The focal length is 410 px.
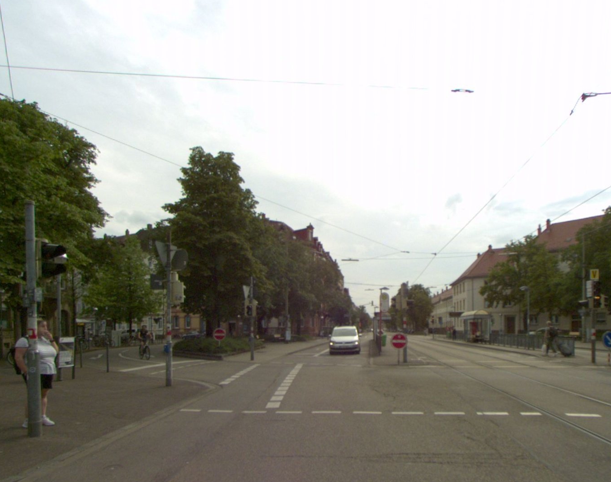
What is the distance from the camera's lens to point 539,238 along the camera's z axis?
199 ft

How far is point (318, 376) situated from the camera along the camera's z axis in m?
13.2

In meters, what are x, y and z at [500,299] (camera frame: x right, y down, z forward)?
(29.14, 8.58, 59.41)

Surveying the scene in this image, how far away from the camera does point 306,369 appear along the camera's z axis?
15.7 m

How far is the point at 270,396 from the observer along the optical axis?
31.5ft

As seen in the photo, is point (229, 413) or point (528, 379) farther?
point (528, 379)

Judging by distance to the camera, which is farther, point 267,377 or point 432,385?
point 267,377

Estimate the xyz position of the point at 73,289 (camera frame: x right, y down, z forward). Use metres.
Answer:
(-19.51, 4.30, 35.71)

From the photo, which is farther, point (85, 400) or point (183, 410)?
point (85, 400)

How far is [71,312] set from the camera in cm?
4029

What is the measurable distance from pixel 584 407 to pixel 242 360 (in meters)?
16.4

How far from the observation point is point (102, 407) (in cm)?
863

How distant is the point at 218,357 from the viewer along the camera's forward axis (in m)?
21.0

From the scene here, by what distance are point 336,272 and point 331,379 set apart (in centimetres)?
3828

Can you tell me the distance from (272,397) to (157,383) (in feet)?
15.8

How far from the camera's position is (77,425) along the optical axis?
6.73 m

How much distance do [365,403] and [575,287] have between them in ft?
136

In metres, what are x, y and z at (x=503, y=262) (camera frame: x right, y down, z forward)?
(30.55, 3.37, 62.65)

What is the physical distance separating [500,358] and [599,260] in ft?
76.5

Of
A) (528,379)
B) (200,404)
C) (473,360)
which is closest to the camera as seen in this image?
(200,404)

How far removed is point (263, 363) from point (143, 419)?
11697 mm

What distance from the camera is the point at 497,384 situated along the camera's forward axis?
1071cm

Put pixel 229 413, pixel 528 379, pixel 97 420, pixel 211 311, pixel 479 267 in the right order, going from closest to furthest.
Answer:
pixel 97 420 → pixel 229 413 → pixel 528 379 → pixel 211 311 → pixel 479 267
